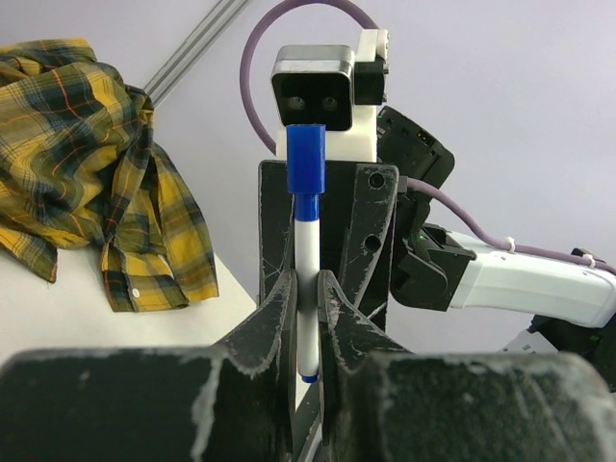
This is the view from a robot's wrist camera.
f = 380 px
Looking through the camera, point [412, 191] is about 284 mm away.
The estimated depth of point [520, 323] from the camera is 710 mm.
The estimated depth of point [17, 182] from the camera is 359 mm.
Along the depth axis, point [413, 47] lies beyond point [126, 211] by 189 mm.
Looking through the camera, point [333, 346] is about 77 mm away.
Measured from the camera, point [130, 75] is 776 mm away.
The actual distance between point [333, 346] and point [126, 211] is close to 531 mm.
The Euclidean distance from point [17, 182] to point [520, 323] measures 798 mm.
